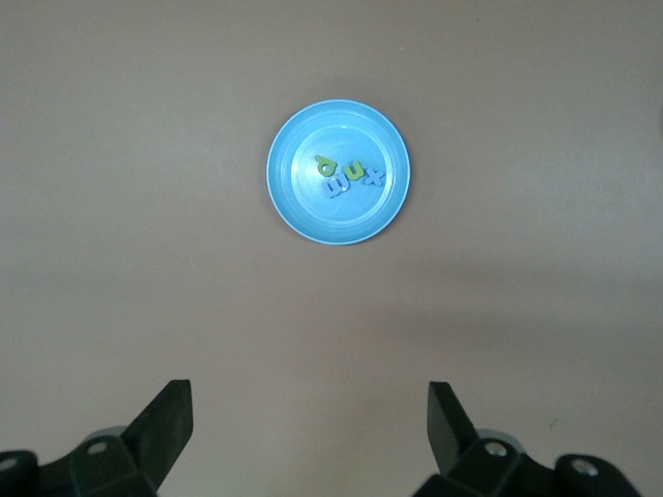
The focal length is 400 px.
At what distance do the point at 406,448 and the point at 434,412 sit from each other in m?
0.554

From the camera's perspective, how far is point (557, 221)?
0.575m

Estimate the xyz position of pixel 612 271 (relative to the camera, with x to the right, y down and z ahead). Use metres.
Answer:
(0.405, 0.027, 0.580)

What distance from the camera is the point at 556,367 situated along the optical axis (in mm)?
601

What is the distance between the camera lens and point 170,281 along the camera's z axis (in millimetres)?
614

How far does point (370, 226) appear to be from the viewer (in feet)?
1.886

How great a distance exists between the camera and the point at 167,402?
130mm

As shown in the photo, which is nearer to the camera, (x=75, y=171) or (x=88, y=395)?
(x=75, y=171)

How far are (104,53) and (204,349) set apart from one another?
1.517ft

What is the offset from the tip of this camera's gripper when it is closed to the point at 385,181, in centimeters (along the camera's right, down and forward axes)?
(8.3, -16.4, 40.8)

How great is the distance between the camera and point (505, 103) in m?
0.559

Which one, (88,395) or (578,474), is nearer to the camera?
(578,474)

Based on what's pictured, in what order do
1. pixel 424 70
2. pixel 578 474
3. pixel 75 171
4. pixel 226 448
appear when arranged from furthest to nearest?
pixel 226 448 > pixel 75 171 > pixel 424 70 > pixel 578 474

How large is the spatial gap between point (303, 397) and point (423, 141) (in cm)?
42.6

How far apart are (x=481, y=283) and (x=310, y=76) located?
0.388m

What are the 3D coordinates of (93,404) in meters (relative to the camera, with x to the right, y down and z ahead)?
(-0.391, 0.246, 0.645)

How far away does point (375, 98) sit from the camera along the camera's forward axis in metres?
0.567

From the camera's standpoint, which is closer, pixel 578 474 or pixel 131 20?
pixel 578 474

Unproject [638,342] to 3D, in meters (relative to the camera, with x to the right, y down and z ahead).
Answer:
(0.451, 0.133, 0.590)

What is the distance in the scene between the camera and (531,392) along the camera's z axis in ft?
1.993

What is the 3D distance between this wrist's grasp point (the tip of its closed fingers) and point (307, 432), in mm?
519

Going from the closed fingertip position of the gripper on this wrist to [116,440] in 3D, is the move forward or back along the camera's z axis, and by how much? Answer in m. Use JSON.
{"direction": "back", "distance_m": 0.055}

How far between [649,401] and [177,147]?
80.1cm

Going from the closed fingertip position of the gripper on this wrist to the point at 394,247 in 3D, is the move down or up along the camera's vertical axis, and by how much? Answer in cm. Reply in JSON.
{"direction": "up", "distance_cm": 7.0}

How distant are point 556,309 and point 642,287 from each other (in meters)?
0.126

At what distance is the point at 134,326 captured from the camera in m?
0.626

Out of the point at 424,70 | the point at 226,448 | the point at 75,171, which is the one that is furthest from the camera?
the point at 226,448
